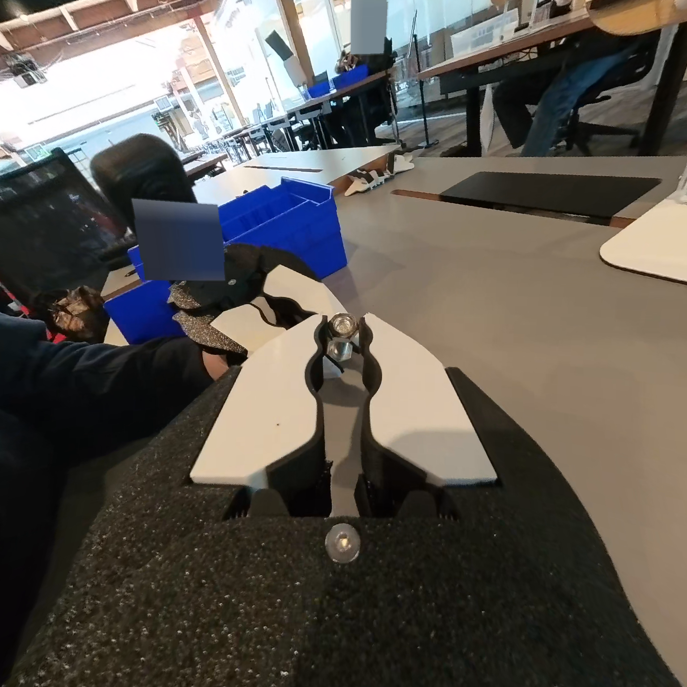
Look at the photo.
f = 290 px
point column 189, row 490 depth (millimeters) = 60
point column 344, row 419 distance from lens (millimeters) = 230
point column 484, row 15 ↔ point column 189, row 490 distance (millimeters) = 5318
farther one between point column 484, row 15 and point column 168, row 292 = point column 484, row 15
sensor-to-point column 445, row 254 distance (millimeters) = 358
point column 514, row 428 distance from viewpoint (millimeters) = 73
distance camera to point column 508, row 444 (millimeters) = 69
